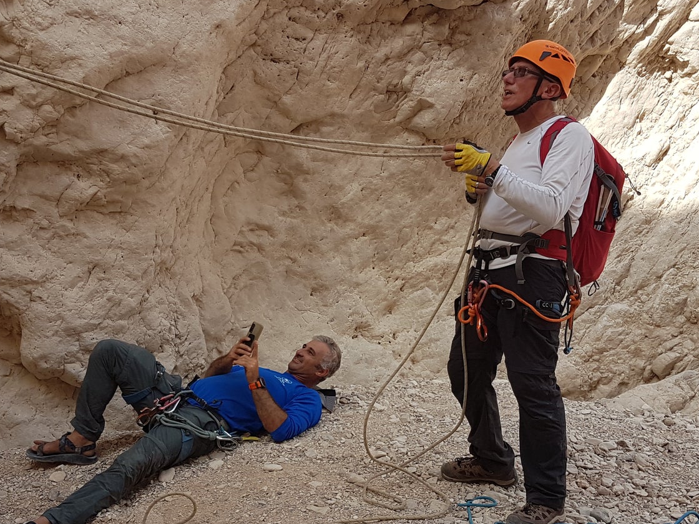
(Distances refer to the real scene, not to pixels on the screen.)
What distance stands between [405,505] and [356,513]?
0.71 ft

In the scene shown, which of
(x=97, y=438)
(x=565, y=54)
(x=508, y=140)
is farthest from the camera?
(x=508, y=140)

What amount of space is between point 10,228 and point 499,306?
100 inches

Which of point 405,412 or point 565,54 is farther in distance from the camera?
point 405,412

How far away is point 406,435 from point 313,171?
189 centimetres

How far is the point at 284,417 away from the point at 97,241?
1.39 metres

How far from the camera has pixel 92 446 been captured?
13.3 feet

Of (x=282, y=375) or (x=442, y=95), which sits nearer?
(x=282, y=375)

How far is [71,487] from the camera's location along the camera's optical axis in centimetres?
379

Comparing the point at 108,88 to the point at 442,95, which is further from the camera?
the point at 442,95

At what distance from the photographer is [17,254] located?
4.22 meters

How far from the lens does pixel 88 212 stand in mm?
4418

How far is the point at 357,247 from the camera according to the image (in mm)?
5500

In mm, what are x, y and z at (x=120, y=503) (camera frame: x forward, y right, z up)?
(3476, -987, -1040)

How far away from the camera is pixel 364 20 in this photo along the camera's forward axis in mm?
5053

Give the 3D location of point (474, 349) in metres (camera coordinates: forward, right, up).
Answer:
(3.48, 0.52, -0.37)

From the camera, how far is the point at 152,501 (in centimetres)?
349

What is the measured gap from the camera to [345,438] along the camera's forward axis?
4.17m

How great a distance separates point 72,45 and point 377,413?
7.96ft

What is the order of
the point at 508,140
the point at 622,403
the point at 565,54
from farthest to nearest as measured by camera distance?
the point at 508,140 → the point at 622,403 → the point at 565,54

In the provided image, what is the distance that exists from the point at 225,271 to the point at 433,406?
5.21 ft

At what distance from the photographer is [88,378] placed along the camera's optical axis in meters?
4.00

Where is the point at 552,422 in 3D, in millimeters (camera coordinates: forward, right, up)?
(3119, 768, -612)
